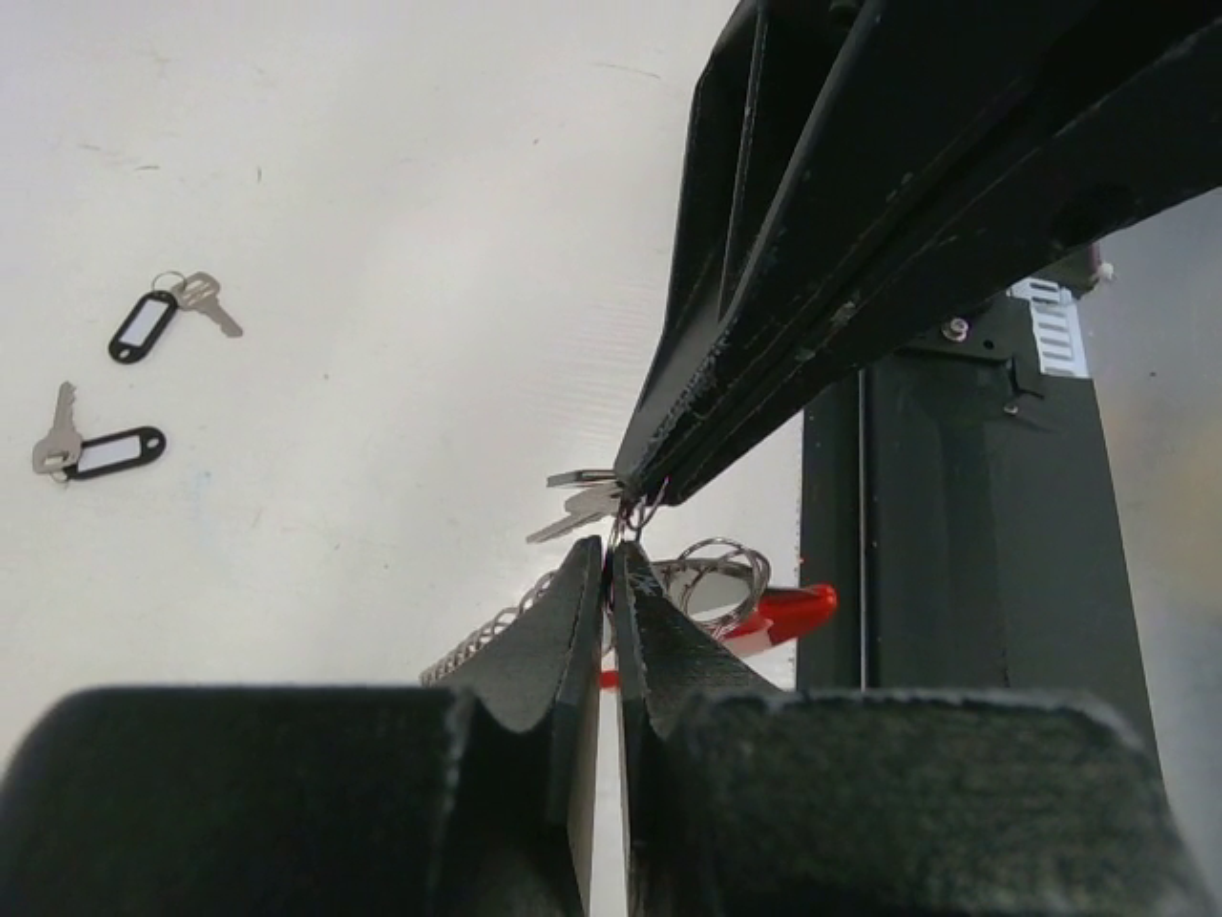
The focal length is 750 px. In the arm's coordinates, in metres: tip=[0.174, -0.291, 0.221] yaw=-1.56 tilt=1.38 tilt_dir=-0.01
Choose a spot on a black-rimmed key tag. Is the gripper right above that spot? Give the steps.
Black-rimmed key tag: at (125, 449)
Spot straight below the gripper: (581, 730)
Gap right in the image ≈ -0.233 m
Gap up in the image ≈ 0.131 m
Image right, in the arm's axes = (cos(yaw), sin(yaw)) = (cos(-1.56), sin(-1.56)) = (0.011, -1.000)
Image up, in the arm's axes = (-sin(yaw), cos(yaw)) = (1.000, 0.011)
Move = gap right × image right + gap up × image up = -0.233 × (0.011, -1.000) + 0.131 × (1.000, 0.011) = (0.128, 0.234) m
New position = tip + move = (0.174, -0.291) + (0.128, 0.234) = (0.302, -0.057) m
Distance to move = √(0.128² + 0.234²) = 0.267 m
Lined up (within 0.02 m)? 0.267 ≥ 0.02, so no
